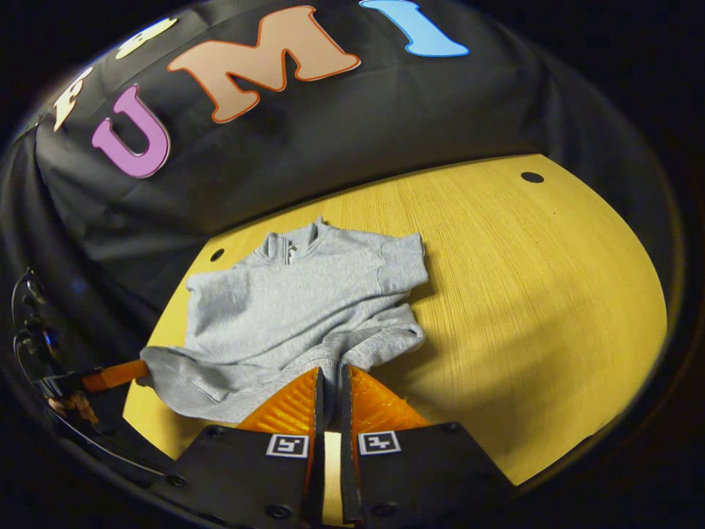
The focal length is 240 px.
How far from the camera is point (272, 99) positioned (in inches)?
13.80

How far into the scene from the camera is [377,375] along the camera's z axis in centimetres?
23.3

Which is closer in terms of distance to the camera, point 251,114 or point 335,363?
point 335,363

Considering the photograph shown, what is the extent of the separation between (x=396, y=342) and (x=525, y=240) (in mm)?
289

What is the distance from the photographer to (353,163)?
1.596 ft

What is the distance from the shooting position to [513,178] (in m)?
0.415

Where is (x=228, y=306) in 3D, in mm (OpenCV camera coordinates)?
(-197, 75, 333)

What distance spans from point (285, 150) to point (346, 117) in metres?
0.158

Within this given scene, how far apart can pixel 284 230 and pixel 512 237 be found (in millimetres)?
487

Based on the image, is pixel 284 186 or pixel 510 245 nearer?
pixel 510 245

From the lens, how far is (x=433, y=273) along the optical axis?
316 millimetres

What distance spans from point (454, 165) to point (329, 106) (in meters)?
0.341

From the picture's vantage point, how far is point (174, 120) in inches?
12.37

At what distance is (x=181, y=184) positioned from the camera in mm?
453

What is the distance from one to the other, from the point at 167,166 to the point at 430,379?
0.704m

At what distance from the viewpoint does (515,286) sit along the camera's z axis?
0.251m

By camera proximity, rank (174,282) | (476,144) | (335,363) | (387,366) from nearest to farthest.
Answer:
(335,363), (387,366), (476,144), (174,282)

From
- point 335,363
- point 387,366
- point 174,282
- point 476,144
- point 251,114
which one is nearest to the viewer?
point 335,363

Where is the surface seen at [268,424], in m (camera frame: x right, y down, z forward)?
(-0.032, 0.074, 0.071)

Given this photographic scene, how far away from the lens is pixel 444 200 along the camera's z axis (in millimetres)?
431

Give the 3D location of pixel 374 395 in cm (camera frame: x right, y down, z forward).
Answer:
(1.3, 7.5, 10.2)

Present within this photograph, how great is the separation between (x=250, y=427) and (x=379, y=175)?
578 mm

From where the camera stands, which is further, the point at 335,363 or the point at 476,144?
the point at 476,144
